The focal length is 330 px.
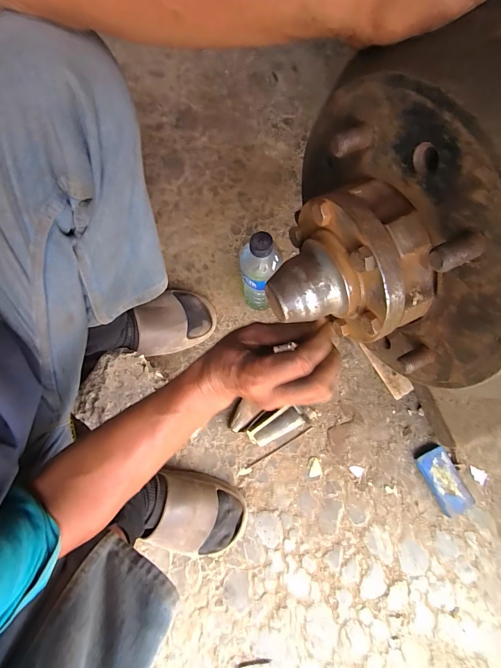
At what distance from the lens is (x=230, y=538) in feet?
1.762

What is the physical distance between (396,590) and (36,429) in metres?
0.607

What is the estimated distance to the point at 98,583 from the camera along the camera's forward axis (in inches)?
14.10

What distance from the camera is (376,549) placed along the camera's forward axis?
0.561 meters

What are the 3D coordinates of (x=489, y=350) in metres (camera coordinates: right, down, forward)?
(0.138, 0.009, 0.189)

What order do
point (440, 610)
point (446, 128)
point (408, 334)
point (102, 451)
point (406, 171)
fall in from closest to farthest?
point (446, 128) → point (406, 171) → point (408, 334) → point (102, 451) → point (440, 610)

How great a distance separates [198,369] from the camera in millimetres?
332

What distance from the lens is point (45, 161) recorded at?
0.249 metres

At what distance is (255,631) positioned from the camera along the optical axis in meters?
0.534

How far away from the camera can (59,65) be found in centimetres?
22.4

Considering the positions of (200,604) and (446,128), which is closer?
(446,128)

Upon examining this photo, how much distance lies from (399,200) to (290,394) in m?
0.164

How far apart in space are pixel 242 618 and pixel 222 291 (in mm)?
571

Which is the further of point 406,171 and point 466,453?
point 466,453

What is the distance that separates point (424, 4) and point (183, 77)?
83.4 centimetres

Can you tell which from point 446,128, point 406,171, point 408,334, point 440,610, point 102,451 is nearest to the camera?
point 446,128

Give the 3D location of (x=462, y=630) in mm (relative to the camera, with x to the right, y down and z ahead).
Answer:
(341, 478, 526)

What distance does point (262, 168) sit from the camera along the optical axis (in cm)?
74.3

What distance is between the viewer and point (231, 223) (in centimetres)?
71.9

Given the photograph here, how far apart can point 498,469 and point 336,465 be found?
29.2 cm

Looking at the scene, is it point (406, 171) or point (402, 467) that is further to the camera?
point (402, 467)

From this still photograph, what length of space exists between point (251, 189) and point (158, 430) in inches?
23.39

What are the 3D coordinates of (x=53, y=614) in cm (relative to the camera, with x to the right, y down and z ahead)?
(-17.7, 25.1, 29.3)
